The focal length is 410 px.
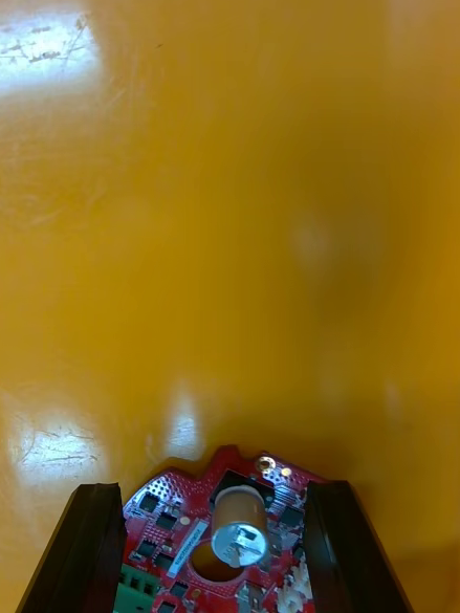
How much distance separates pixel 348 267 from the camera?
11.1cm

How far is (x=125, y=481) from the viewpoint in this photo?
130 mm

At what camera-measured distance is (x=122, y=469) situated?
128 millimetres

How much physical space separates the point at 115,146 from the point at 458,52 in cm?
8.2

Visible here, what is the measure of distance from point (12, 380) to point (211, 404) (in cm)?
5.7

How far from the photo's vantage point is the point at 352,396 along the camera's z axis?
0.13 metres

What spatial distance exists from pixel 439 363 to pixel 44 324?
0.376 ft

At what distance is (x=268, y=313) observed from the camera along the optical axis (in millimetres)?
114

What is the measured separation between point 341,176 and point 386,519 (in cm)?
12.1

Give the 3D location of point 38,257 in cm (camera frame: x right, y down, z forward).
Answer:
(-4.8, -1.2, 10.1)

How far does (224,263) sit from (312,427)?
60 mm

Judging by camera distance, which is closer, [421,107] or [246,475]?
[421,107]

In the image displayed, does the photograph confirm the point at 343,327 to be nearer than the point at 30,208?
No

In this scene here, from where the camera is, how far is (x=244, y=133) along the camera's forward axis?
96mm

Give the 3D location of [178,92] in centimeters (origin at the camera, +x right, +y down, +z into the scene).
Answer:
(-1.2, -4.8, 9.1)

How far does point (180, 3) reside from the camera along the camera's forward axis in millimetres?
85

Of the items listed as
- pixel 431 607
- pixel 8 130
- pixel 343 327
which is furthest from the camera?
pixel 431 607

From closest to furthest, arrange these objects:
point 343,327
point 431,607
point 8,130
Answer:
1. point 8,130
2. point 343,327
3. point 431,607

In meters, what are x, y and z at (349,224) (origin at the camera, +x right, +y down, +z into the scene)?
(0.031, -0.021, 0.107)

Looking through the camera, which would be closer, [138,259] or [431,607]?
[138,259]

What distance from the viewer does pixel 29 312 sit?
0.11 metres

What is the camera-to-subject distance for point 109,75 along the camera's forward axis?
8.8 centimetres
